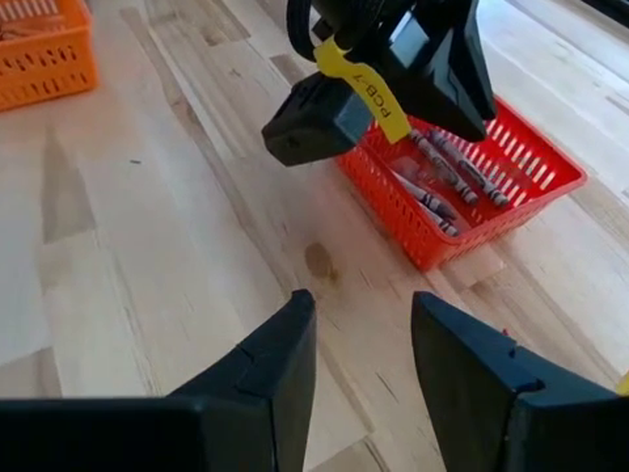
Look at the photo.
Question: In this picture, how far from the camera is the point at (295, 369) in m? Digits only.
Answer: 0.069

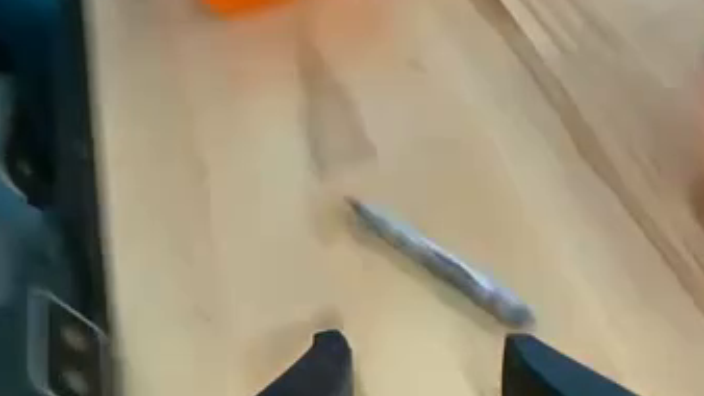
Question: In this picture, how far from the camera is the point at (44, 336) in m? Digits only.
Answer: 0.236

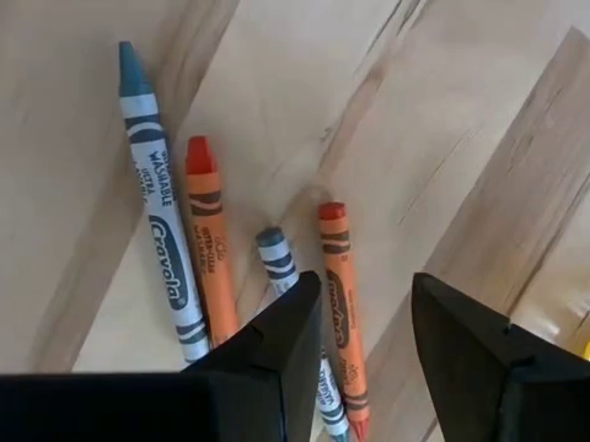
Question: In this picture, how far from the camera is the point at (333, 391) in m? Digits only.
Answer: 0.137

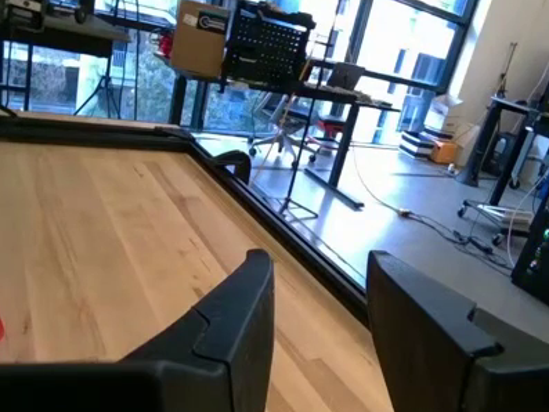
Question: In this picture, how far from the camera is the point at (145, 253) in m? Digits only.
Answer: 0.467

